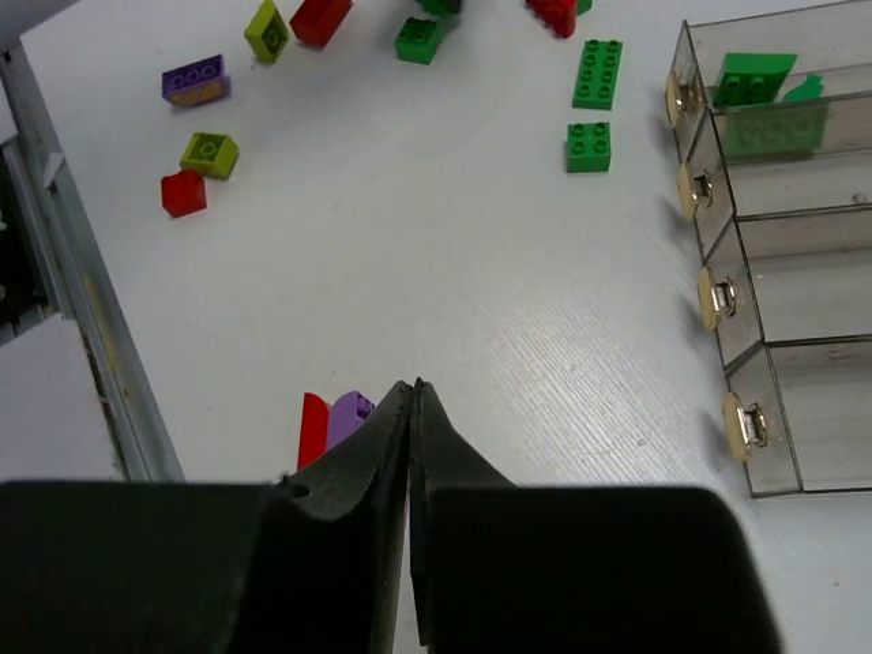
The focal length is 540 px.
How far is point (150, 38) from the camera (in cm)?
57.1
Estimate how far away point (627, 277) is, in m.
0.381
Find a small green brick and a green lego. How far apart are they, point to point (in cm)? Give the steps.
Small green brick: pixel (210, 156), depth ~ 46.9 cm
Green lego: pixel (601, 55), depth ~ 44.1 cm
Gap across the image ~ 34.5 cm
Depth gap = 46.9 - 44.1 = 2.8 cm
Distance = sqrt(gap across the image**2 + depth gap**2) = sqrt(34.5**2 + 2.8**2) = 34.6 cm
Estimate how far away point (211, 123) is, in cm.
51.0
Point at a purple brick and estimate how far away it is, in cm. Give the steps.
Location: (200, 82)
Opposite edges: (162, 95), (224, 74)
Span in the image = sqrt((224 - 162)**2 + (95 - 74)**2) = 65 px
Physical span ~ 6.3 cm
Depth = focal length * physical span / span in the image = 540 * 6.3 / 65 = 52.3 cm
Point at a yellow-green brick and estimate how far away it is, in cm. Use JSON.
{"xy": [267, 34], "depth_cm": 50.4}
